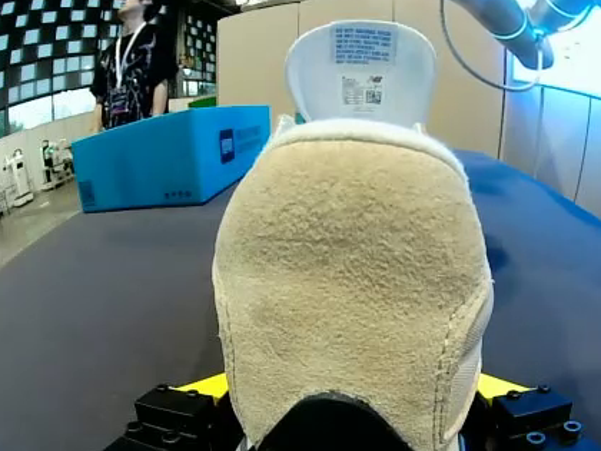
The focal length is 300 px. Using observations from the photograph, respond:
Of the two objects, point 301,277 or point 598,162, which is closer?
point 301,277

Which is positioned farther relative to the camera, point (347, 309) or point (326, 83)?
point (326, 83)

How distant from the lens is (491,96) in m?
1.669

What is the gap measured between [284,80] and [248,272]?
2.620 metres

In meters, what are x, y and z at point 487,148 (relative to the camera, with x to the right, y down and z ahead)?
(1.293, -0.591, 1.810)

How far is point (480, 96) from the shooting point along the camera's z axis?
5.607 feet

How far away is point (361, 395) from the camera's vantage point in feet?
0.188

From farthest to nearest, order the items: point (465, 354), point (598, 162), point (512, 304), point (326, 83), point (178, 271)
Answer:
1. point (598, 162)
2. point (178, 271)
3. point (512, 304)
4. point (326, 83)
5. point (465, 354)

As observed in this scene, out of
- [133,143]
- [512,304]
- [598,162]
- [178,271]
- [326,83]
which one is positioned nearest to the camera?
[326,83]

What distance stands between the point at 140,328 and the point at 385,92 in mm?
213

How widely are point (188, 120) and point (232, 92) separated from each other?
249.2cm

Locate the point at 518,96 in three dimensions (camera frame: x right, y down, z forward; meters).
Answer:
(1.443, -0.960, 1.560)

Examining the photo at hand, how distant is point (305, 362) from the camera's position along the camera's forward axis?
0.201ft

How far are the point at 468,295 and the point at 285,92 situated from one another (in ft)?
8.573

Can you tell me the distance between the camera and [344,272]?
6.0cm

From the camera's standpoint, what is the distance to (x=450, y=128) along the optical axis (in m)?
1.897

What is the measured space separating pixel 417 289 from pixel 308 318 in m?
0.024

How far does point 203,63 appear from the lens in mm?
5215

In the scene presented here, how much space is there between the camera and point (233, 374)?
0.228 feet

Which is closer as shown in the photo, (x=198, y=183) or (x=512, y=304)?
(x=512, y=304)

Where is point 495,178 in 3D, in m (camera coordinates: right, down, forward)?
(0.397, -0.109, 0.528)

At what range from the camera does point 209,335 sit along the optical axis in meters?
0.176

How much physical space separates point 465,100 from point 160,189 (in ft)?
6.773
